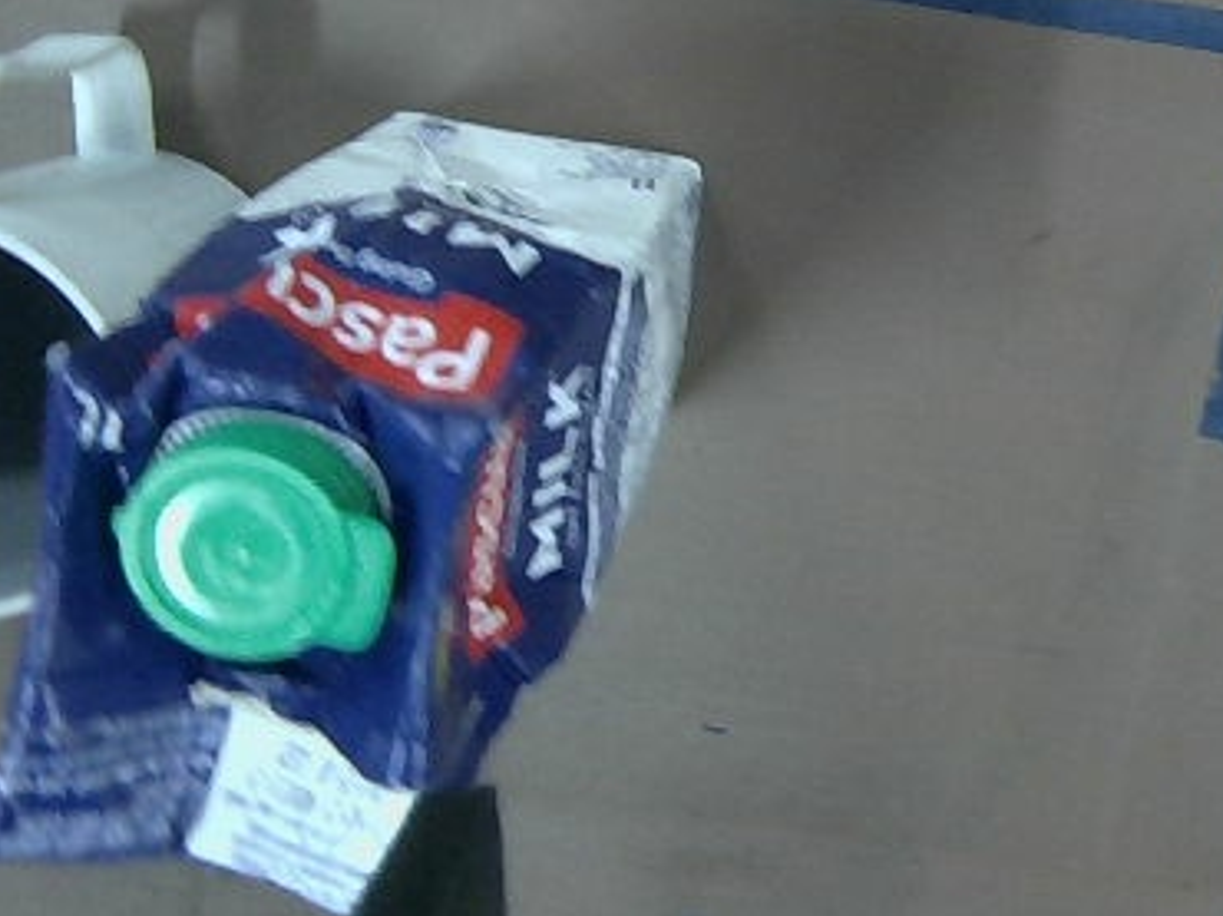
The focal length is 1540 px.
Q: Quick one: is the green cap seen at (x=256, y=540) under 0.9 inches wide? True or false?
A: false
Q: How far into the scene is the green cap seen at (x=256, y=540), counting from the camera (inches)? Just the number.
A: 8.0
